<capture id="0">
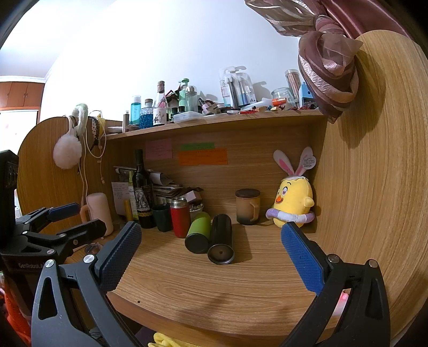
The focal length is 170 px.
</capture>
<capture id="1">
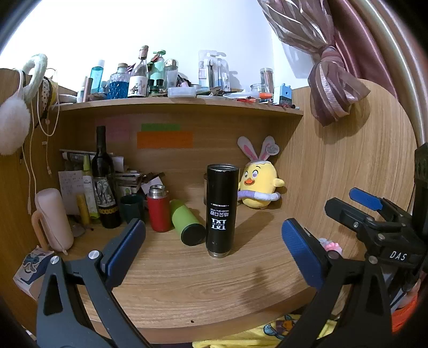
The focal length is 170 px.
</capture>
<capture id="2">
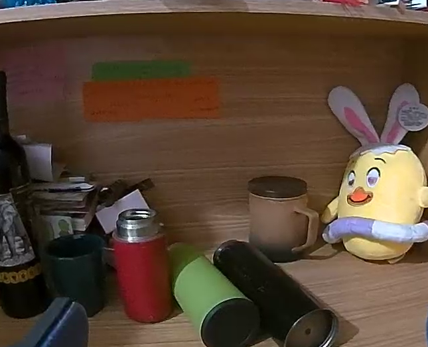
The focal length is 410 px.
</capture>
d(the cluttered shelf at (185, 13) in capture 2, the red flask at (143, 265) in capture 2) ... 27.0 cm
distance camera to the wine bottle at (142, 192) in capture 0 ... 54.6 cm
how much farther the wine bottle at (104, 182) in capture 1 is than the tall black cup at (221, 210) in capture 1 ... 6.1 cm
